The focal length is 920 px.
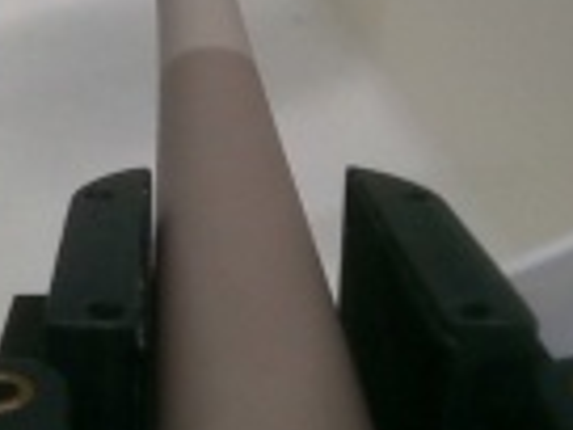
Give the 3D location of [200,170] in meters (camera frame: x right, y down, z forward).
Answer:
(-0.012, -0.006, 0.119)

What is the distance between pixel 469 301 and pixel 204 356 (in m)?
0.025

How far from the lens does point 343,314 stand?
10.4 centimetres

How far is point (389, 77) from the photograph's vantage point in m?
0.320

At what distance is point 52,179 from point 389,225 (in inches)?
7.73

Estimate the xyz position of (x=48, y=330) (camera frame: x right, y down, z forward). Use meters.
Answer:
(-0.020, 0.010, 0.075)

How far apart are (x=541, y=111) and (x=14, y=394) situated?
22.1cm

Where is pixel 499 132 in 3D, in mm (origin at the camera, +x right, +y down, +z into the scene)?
(62, -25, 285)

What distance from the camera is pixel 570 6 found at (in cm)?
25.2

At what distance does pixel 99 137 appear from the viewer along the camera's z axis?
0.938 ft

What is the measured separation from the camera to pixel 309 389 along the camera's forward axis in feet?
0.273

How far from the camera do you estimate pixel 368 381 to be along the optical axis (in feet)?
0.308

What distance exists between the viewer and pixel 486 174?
0.959 feet

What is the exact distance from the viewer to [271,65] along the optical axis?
1.053 feet

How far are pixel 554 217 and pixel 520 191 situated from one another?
0.59 inches

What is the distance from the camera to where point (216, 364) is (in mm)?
86

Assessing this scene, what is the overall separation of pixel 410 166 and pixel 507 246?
40mm
